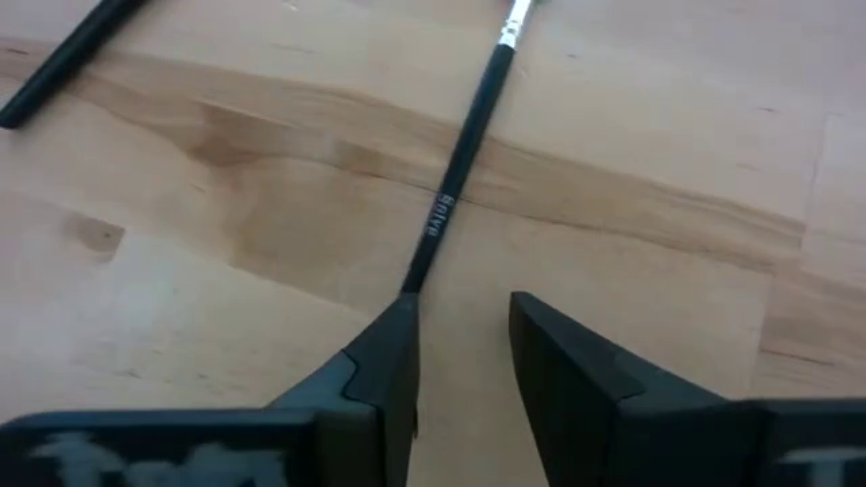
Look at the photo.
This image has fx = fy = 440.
### What's the lateral misalignment of the thin dark brush handle at [52, 79] relative to the jaws?
left by 132 mm

### What distance along the pointing axis separates the jaws from the thin dark brush handle at [52, 79]?
53 mm

### vertical offset, wrist-cam image, gripper line to the thin dark brush handle at [52, 79]
up by 55 mm

